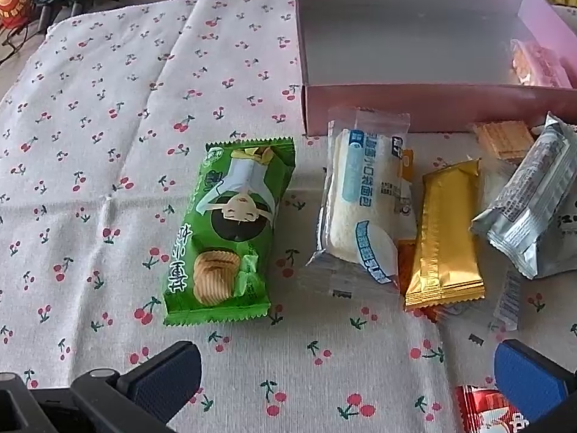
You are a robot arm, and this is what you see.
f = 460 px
Query: Is the green chip pack's width under 3 centimeters? Return JSON.
Result: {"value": false}
Query: Figure out whether the pink box or the green chip pack is nearer the camera. Return JSON.
Result: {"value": "green chip pack"}
Query: What is the true 3D distance from the green chip pack at (220, 254) to the small red wrapper at (492, 420) (cm)? Round it. Return JSON.
Result: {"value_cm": 16}
Query: What distance is the small red wrapper at (492, 420) from the camera at (cm)? Round it. Return JSON.
Result: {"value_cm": 20}
